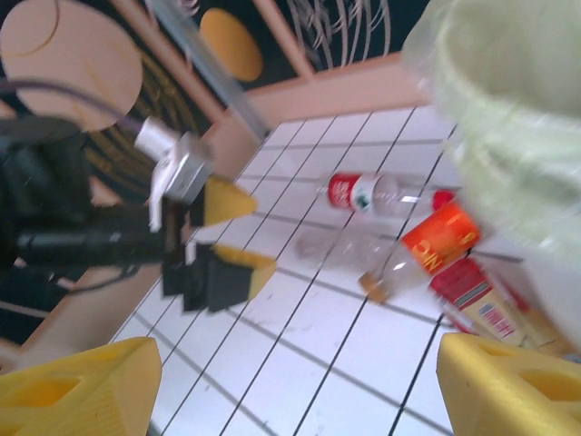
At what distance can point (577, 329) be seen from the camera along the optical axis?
262 mm

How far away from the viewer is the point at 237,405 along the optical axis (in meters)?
0.48

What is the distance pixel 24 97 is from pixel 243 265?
66.4 centimetres

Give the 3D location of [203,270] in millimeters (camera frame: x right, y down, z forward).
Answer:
(-67, 37, 278)

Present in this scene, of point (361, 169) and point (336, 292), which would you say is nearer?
point (336, 292)

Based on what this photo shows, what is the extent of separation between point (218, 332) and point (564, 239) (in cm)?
51.9

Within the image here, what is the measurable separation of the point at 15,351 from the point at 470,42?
0.89 m

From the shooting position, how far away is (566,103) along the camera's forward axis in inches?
10.55

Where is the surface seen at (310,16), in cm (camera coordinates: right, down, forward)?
(3.8, -38.1, 66.2)

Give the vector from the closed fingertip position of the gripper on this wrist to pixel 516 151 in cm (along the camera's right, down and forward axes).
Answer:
(9.4, -6.4, 5.8)

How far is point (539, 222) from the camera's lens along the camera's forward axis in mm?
176

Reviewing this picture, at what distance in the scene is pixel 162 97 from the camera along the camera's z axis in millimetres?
848

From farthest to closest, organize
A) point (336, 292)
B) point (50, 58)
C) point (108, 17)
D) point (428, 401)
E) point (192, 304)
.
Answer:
point (108, 17) → point (50, 58) → point (336, 292) → point (428, 401) → point (192, 304)

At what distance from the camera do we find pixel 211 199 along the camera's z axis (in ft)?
1.22

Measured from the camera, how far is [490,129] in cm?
15.9

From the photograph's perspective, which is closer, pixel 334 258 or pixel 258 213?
pixel 334 258

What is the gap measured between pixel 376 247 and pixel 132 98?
0.64 meters

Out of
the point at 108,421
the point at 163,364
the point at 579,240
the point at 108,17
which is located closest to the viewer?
the point at 108,421

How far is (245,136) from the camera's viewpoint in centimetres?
101.7

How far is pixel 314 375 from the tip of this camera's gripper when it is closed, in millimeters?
388

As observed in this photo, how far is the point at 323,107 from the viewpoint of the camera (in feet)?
2.75

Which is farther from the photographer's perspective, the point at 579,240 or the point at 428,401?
the point at 428,401

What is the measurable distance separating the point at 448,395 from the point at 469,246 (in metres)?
0.37

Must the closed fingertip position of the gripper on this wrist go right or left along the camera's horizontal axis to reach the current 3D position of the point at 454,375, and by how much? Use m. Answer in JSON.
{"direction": "right", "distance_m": 0.037}

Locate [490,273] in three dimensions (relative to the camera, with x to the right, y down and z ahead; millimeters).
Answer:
(194, 50, 345)

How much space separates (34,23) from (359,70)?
62.4cm

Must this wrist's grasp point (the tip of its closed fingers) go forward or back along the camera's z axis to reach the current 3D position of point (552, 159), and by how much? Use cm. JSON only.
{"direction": "forward", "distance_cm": 4.6}
